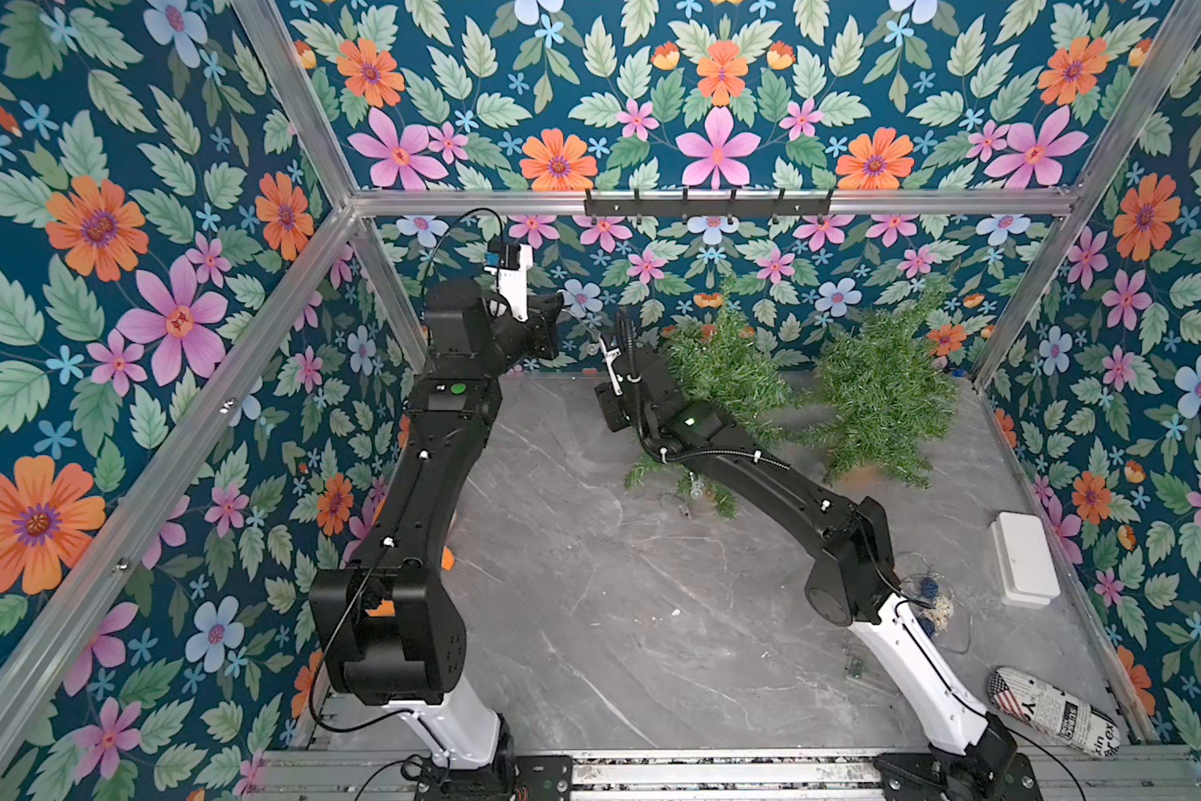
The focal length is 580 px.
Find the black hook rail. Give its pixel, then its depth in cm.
(595, 208), 93.3 cm
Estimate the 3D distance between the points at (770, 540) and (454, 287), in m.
0.643
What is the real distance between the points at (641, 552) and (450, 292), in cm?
53.5
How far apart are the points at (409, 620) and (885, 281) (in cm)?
98.4
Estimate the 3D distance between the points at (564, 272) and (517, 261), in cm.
40.4
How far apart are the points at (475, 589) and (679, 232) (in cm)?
69.7
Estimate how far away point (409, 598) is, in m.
0.440
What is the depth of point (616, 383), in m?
0.709
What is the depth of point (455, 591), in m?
0.929
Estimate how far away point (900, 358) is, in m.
0.799
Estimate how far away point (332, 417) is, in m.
0.951
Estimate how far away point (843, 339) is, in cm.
85.5
